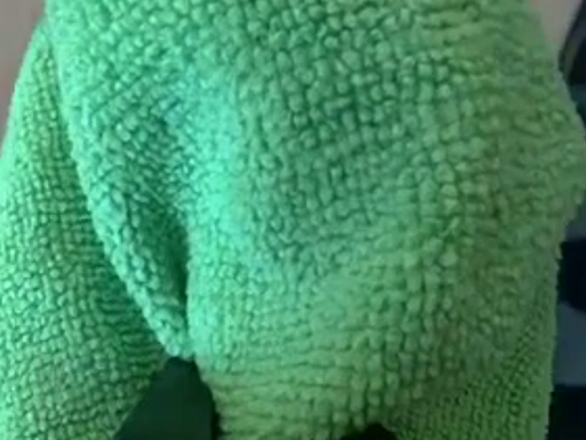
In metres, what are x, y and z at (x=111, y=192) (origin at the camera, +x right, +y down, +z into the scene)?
(-0.028, -0.004, 0.100)

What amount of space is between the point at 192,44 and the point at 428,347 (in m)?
0.052

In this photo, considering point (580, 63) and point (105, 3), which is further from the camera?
point (580, 63)

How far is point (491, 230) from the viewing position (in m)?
0.095

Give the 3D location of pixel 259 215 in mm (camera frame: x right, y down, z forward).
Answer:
(-5, 0, 95)

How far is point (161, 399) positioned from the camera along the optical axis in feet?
0.270

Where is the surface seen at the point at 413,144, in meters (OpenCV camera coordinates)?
(0.015, -0.010, 0.096)

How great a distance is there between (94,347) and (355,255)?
1.83 inches

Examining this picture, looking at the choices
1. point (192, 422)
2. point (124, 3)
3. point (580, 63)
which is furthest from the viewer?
point (580, 63)

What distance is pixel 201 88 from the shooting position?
0.322 feet

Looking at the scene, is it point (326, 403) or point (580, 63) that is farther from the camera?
point (580, 63)

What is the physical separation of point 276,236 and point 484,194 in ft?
0.090

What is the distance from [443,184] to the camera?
94 mm

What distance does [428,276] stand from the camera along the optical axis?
9.1 centimetres

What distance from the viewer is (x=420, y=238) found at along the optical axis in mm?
92

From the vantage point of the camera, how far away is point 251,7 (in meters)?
0.096

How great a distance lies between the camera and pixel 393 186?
9.5cm

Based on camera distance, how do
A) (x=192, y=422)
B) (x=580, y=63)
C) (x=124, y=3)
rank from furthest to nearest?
(x=580, y=63)
(x=124, y=3)
(x=192, y=422)

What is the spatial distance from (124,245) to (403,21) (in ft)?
0.166

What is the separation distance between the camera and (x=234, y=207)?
97mm
